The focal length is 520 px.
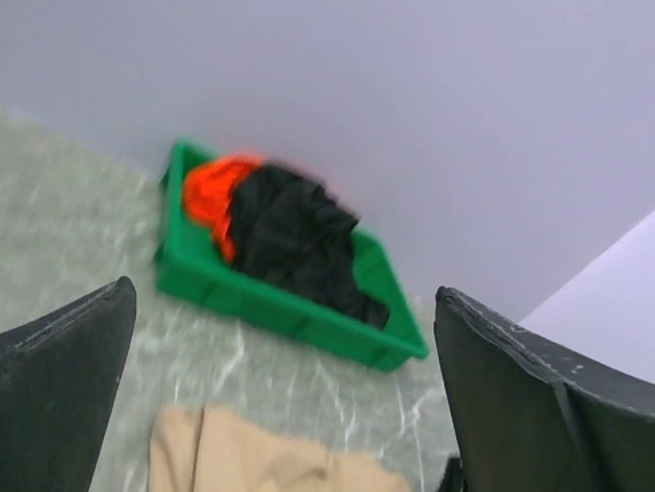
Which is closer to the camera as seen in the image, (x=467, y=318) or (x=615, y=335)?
(x=467, y=318)

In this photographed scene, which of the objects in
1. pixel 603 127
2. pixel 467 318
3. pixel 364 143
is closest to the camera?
pixel 467 318

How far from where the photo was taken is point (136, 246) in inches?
22.53

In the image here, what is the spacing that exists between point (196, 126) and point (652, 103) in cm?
68.3

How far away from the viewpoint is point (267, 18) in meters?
0.608

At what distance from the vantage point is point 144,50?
23.62 inches

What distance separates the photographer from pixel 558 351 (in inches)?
3.87

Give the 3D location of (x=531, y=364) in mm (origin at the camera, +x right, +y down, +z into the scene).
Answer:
(35, 20, 91)

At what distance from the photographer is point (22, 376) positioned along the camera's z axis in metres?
0.089

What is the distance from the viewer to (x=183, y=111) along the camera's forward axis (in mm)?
657

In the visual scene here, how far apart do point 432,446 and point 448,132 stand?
429 mm

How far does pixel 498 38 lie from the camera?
0.687 metres

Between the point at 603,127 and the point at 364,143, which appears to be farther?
the point at 603,127

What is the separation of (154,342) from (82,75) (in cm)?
33.9

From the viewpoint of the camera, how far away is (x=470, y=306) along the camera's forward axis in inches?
4.88

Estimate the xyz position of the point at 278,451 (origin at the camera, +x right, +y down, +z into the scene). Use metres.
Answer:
(-0.046, 0.191, 0.487)

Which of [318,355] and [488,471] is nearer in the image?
[488,471]

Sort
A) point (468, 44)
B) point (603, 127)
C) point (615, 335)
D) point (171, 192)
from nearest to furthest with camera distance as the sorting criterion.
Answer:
point (171, 192), point (468, 44), point (603, 127), point (615, 335)

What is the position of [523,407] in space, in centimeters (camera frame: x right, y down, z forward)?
(3.3, 2.8, 9.1)

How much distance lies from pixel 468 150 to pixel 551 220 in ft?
0.793

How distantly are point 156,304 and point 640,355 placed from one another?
785 millimetres

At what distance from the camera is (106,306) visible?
0.417 feet

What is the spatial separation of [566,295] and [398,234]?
1.307 feet
